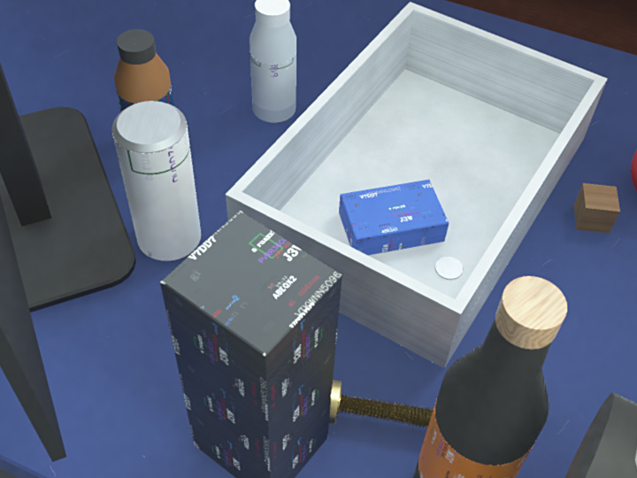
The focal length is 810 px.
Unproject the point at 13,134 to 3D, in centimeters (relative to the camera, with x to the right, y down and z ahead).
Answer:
(-22.7, -7.7, 60.8)

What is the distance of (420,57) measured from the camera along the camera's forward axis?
81.3cm

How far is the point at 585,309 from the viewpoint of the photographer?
0.656 m

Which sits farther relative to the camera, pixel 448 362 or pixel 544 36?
pixel 544 36

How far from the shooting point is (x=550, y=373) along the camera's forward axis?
0.617 metres

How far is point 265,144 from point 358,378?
0.259 m

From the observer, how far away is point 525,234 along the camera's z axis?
697 mm

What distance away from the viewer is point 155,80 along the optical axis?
0.682m

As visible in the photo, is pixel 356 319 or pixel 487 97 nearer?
pixel 356 319

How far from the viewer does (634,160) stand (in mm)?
711

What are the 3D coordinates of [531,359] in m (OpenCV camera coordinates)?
(0.102, 0.058, 0.389)

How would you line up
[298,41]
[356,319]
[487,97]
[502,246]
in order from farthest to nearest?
[298,41], [487,97], [356,319], [502,246]

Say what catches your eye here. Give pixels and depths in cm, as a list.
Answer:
- cube (596, 208): 68.7 cm
- bottle (491, 405): 41.7 cm
- can (158, 179): 59.3 cm
- bolt (376, 408): 57.3 cm

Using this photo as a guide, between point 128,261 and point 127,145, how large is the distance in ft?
0.404

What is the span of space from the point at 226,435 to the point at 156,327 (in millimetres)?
149

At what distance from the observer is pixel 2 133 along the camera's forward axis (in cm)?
60.3

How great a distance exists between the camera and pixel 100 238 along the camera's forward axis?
0.674m
